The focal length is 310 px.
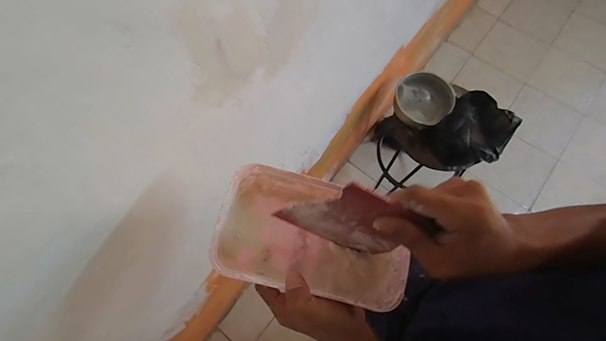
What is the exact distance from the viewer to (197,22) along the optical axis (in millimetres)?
257

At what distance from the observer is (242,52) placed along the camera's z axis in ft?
1.068

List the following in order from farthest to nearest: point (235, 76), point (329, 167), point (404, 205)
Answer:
point (329, 167)
point (235, 76)
point (404, 205)

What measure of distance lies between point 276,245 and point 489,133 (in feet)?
2.739

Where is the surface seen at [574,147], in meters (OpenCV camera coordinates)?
(1.350, -0.116, 1.553)

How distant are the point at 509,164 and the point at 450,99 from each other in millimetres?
770

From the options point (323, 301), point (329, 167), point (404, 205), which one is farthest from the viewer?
point (329, 167)

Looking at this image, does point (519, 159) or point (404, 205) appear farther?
point (519, 159)

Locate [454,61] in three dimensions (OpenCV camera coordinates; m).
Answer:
(0.858, -0.615, 1.769)

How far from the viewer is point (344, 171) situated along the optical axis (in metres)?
1.468

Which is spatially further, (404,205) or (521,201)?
(521,201)

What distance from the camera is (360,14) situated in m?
1.566

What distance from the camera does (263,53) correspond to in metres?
0.362

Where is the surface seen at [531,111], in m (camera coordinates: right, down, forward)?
(1.209, -0.312, 1.649)

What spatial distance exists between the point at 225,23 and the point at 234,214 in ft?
0.643

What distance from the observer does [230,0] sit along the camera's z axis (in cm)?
26.9

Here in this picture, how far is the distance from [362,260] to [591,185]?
1.734m

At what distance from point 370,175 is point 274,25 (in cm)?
120.3

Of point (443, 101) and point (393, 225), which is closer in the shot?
point (393, 225)

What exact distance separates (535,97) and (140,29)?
2059mm

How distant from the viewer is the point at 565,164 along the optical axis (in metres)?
1.503

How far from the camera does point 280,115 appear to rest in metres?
0.514

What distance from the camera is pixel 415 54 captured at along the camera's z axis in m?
1.527
